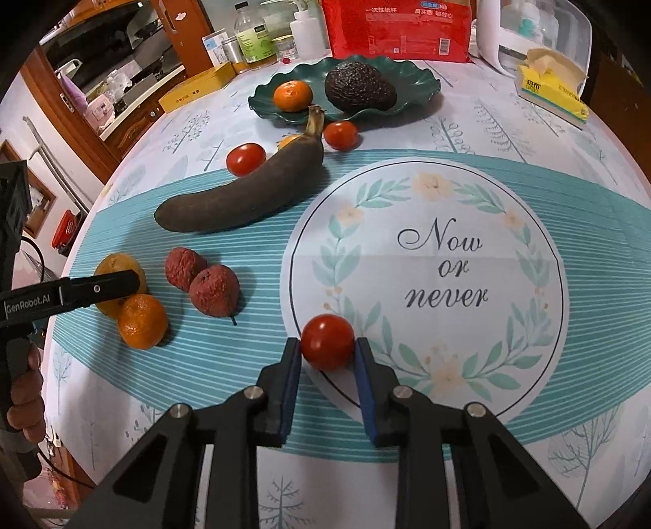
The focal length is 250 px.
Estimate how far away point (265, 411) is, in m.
0.07
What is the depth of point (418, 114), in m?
0.21
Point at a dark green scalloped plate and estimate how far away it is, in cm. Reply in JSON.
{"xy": [417, 85], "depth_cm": 22.2}
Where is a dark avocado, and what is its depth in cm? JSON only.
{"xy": [356, 85], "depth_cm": 17.6}
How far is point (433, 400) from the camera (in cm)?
10.9
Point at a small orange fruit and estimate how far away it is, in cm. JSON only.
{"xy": [143, 322], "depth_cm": 12.7}
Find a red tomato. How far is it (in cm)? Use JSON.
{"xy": [328, 337], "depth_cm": 10.7}
